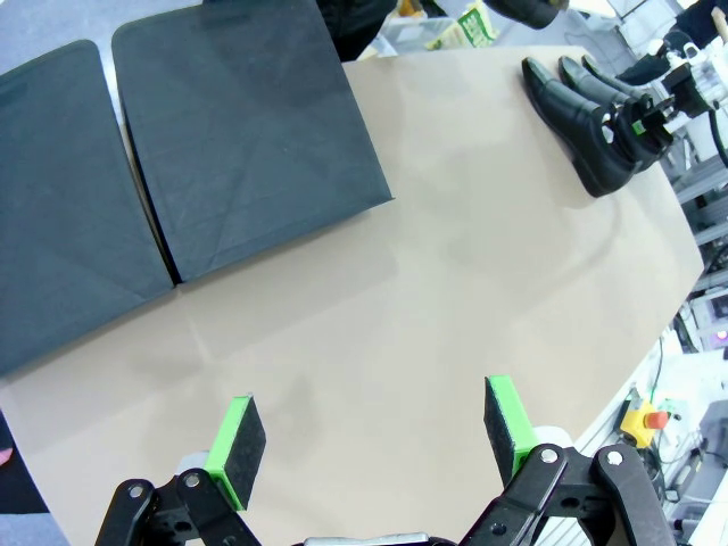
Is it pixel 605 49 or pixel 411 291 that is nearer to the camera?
pixel 411 291

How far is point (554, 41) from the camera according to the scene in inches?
90.06

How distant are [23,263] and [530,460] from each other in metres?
0.358

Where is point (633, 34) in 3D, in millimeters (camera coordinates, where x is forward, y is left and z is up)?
(2592, -2329, 2143)

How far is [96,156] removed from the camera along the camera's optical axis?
0.905 feet

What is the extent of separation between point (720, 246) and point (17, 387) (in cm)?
290.8

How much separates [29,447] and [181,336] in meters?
0.201

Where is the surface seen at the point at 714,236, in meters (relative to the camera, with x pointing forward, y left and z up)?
(1.707, -1.954, 0.247)

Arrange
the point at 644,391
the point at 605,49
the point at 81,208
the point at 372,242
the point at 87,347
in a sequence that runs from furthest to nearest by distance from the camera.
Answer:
the point at 605,49 > the point at 644,391 > the point at 372,242 > the point at 87,347 > the point at 81,208

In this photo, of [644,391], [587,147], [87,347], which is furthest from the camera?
[644,391]

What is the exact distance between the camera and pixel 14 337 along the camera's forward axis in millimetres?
242

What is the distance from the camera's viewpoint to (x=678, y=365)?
2.350ft

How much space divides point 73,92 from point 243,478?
13.51 inches

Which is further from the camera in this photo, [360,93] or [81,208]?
[360,93]

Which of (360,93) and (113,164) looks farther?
(360,93)

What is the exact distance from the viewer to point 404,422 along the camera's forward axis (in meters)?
0.411

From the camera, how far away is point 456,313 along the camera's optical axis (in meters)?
0.463

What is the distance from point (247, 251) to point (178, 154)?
0.340ft

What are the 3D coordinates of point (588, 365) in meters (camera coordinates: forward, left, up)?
(0.520, -0.316, -0.122)

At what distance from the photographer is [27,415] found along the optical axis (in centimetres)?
28.0

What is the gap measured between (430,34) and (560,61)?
1344 millimetres

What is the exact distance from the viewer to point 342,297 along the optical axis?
42.1 cm

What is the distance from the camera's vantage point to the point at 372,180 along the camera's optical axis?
0.389 meters
